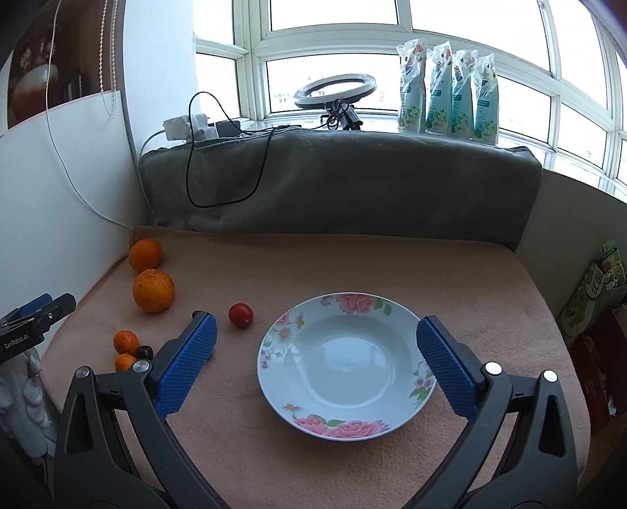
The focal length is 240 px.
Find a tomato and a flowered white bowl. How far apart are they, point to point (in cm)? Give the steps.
Tomato: pixel (240, 315), depth ≈ 28.5 cm
Flowered white bowl: pixel (274, 352), depth ≈ 23.5 cm
Offset across the image ≈ 5.6 cm
Depth offset = 28.5 - 23.5 = 5.0 cm
Total distance = √(offset across the image² + depth offset²) = √(5.6² + 5.0²) = 7.5 cm
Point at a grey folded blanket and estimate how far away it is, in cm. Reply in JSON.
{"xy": [352, 183], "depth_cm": 36.8}
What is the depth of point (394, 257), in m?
0.381
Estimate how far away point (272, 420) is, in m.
0.188
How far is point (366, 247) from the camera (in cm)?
40.5
